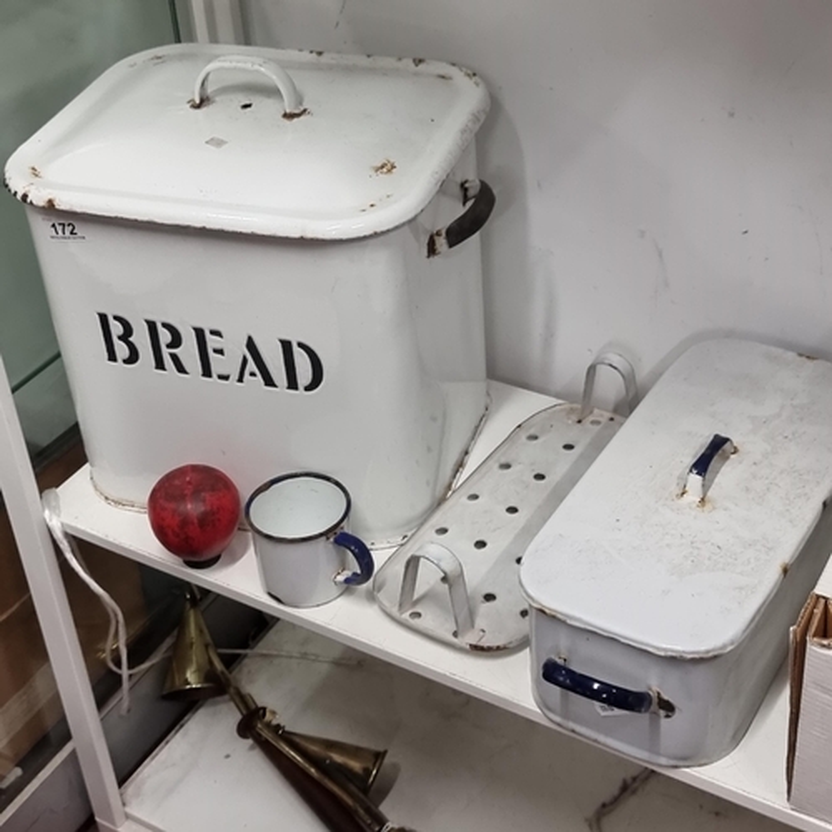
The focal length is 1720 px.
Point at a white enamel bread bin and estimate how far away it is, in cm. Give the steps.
Pixel: (270, 270)
Edges: (90, 90), (455, 470)
Apparent size = √((455 − 90)² + (470 − 90)²) = 527 px
Actual size ≈ 40.5 cm
Distance from the camera = focal length × actual size ÷ apparent size = 1720 × 40.5 ÷ 527 = 132.2 cm
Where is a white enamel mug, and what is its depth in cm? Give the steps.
Pixel: (305, 539)
Edges: (283, 475), (326, 601)
Apparent size = √((326 − 283)² + (601 − 475)²) = 133 px
Actual size ≈ 10.5 cm
Distance from the camera = focal length × actual size ÷ apparent size = 1720 × 10.5 ÷ 133 = 135.8 cm
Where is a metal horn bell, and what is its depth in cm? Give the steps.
Pixel: (338, 756)
Edges: (270, 728), (376, 772)
Apparent size = √((376 − 270)² + (772 − 728)²) = 115 px
Actual size ≈ 11.2 cm
Distance from the camera = focal length × actual size ÷ apparent size = 1720 × 11.2 ÷ 115 = 167.5 cm
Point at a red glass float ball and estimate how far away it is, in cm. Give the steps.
Pixel: (195, 511)
Edges: (190, 465), (198, 561)
Apparent size = √((198 − 190)² + (561 − 465)²) = 96 px
Actual size ≈ 7.6 cm
Distance from the camera = focal length × actual size ÷ apparent size = 1720 × 7.6 ÷ 96 = 136.2 cm
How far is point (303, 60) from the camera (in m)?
1.441
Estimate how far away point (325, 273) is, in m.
1.253
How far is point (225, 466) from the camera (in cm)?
139.2
